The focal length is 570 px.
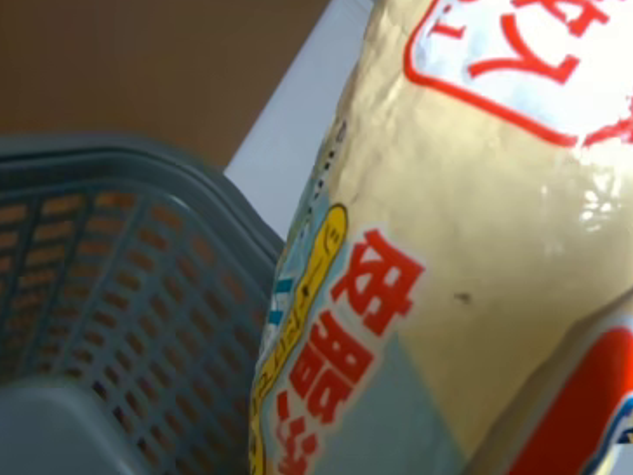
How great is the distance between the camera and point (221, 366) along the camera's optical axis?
0.435 meters

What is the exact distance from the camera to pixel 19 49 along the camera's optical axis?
520mm

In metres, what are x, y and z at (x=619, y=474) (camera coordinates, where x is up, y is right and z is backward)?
(-0.271, 0.346, -0.591)

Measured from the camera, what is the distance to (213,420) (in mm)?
452

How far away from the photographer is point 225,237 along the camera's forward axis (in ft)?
1.348

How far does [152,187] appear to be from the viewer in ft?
1.358

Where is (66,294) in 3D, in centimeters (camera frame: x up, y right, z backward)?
(-4.3, -18.3, -45.1)

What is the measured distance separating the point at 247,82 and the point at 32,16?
0.282 m

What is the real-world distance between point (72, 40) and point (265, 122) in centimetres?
30.7

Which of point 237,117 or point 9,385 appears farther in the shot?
point 237,117

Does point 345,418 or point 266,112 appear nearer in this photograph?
point 345,418

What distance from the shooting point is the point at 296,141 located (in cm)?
78.7

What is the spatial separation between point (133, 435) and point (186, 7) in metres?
0.410

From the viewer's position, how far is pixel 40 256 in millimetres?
405

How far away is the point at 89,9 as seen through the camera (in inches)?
20.93

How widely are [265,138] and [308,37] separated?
0.151 m

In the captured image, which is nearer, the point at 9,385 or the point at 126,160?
the point at 126,160

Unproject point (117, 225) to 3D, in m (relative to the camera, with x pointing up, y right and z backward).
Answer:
(0.008, -0.139, -0.427)

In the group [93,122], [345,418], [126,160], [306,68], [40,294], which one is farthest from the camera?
[306,68]

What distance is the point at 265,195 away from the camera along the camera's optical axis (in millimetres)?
837

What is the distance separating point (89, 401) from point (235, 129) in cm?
41.7

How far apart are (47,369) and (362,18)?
513 millimetres

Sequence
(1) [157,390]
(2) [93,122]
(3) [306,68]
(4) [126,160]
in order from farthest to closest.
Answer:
1. (3) [306,68]
2. (2) [93,122]
3. (1) [157,390]
4. (4) [126,160]
